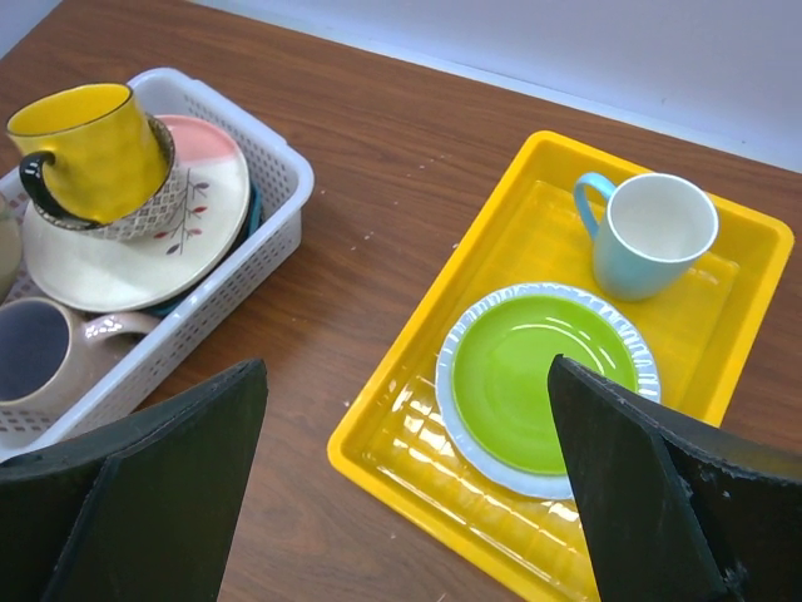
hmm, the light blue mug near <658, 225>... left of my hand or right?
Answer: right
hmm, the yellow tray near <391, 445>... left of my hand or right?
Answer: left
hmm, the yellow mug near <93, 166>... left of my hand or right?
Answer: left
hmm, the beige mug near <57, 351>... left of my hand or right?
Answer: left
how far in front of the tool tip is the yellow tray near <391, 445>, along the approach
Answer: 10.4 cm
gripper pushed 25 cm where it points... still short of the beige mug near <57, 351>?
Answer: no
